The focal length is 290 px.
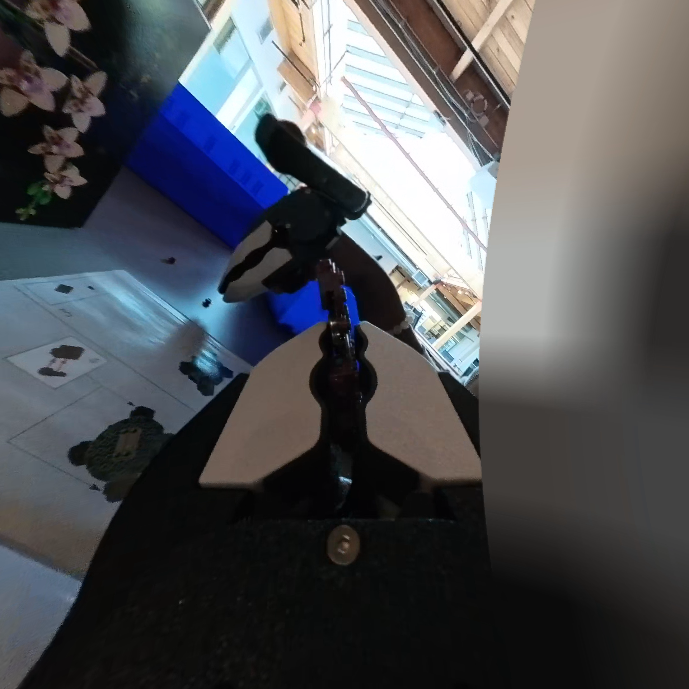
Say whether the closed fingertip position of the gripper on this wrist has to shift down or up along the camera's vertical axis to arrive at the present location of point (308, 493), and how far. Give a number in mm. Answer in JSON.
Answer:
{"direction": "down", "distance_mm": 48}

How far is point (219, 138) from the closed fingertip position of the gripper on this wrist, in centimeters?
52.0

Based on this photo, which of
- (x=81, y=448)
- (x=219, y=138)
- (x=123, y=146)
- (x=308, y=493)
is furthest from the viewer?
(x=219, y=138)

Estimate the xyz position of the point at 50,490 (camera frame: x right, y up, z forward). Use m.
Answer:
(-0.112, -0.056, 0.110)

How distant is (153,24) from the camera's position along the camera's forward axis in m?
0.175

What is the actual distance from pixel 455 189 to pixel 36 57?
550.9 centimetres

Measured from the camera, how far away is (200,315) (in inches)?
11.52

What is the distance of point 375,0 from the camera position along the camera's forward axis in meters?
3.036

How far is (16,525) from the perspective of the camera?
0.097 metres

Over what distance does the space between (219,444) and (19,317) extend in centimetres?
16.6

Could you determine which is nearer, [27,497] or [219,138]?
[27,497]

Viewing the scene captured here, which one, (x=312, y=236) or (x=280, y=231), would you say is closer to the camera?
(x=312, y=236)

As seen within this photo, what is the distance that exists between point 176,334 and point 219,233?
39.8 centimetres

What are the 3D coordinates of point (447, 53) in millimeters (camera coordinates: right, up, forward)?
(1180, 3341, 3317)

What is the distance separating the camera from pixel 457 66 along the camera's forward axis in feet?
10.620

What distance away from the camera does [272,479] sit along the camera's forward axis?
0.211 feet

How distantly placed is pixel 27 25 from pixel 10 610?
0.770 feet

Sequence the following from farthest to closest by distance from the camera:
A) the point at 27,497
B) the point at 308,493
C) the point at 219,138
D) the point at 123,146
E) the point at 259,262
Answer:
1. the point at 219,138
2. the point at 259,262
3. the point at 123,146
4. the point at 27,497
5. the point at 308,493

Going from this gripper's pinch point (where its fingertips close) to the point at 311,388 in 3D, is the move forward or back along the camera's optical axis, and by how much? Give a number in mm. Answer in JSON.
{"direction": "back", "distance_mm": 53}

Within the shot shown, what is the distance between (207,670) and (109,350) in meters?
0.194

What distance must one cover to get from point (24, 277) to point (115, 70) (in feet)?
0.453

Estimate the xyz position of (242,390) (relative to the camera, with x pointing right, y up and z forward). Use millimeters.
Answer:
(-32, -14, 89)

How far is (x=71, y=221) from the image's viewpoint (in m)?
0.236

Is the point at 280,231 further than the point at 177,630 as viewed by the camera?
Yes

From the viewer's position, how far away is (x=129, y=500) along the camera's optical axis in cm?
6.1

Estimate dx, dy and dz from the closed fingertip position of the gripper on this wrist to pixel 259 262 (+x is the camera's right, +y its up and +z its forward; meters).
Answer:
(-0.087, 0.076, 0.153)

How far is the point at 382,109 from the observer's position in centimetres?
491.1
